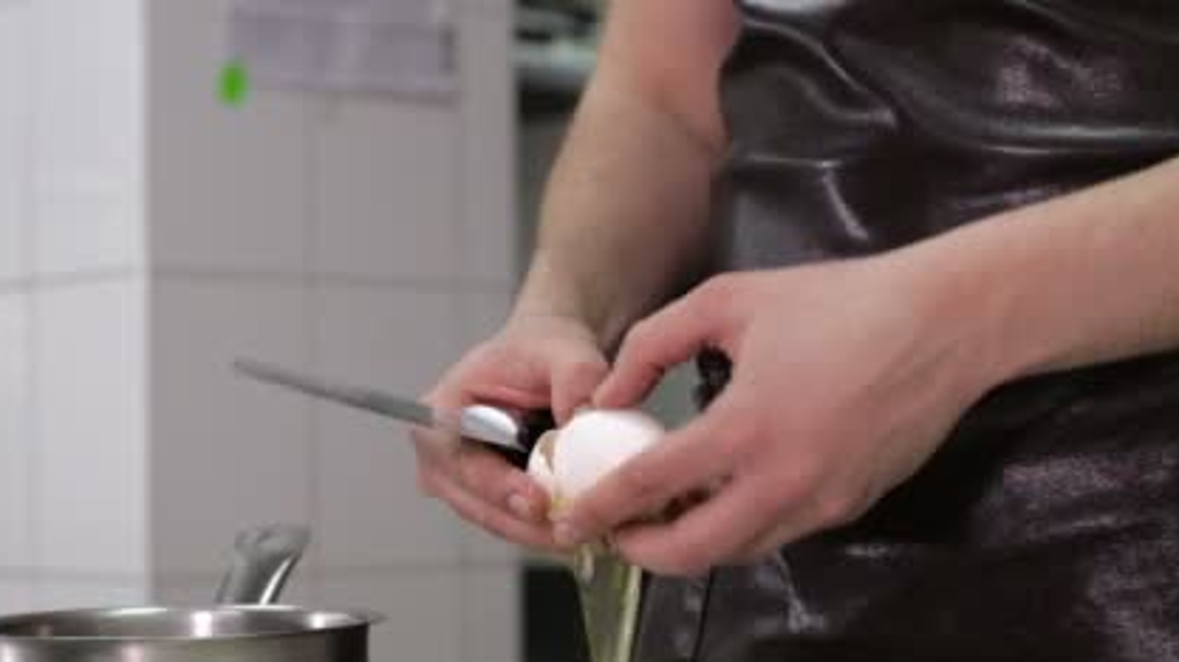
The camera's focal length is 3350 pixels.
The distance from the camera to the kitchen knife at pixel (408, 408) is 1.41 m.
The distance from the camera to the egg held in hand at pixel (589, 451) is 1.33 m.
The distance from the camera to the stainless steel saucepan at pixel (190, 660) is 1.33 m.
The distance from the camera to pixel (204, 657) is 1.33 m.
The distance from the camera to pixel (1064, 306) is 1.29 m.
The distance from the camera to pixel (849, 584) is 1.47 m.
